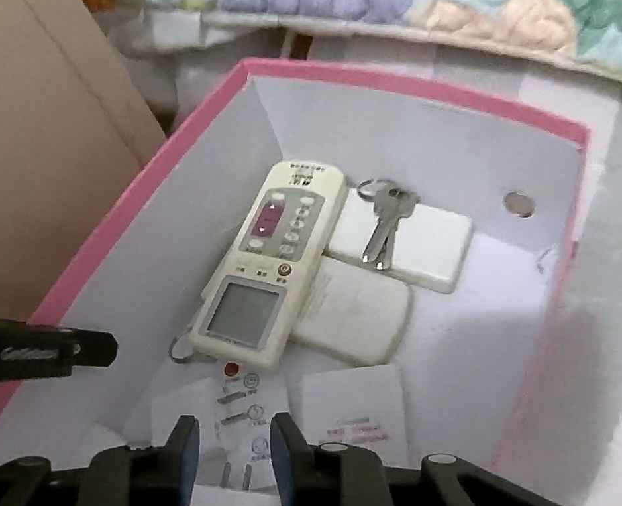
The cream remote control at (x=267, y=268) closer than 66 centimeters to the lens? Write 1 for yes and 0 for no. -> 1
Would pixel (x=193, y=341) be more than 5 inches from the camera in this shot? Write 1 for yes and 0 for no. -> 1
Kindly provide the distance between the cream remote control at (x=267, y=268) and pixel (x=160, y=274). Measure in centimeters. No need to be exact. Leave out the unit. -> 6
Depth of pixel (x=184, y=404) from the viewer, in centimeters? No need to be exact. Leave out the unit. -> 26
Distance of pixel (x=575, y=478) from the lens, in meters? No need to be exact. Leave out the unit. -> 0.22
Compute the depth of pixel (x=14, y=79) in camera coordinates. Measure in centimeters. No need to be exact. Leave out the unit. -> 23
